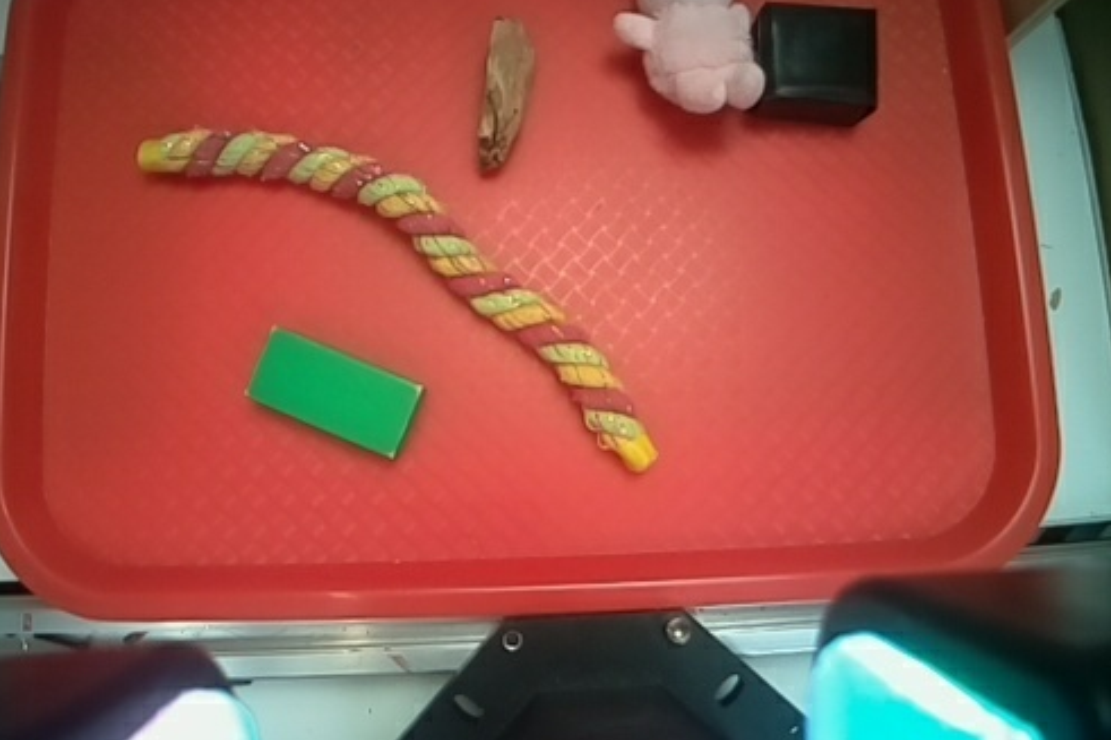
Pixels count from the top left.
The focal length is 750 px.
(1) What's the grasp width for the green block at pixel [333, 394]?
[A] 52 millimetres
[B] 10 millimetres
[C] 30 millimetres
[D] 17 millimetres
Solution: [C]
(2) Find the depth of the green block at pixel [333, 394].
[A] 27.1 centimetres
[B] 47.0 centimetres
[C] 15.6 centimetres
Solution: [A]
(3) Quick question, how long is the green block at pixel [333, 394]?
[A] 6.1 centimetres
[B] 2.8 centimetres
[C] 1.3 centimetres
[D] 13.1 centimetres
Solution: [A]
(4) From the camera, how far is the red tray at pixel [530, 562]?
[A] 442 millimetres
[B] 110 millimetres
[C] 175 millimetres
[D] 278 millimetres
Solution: [D]
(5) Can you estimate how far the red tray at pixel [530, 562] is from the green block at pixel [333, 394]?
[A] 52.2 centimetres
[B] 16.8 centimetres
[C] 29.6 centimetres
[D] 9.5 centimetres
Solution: [D]
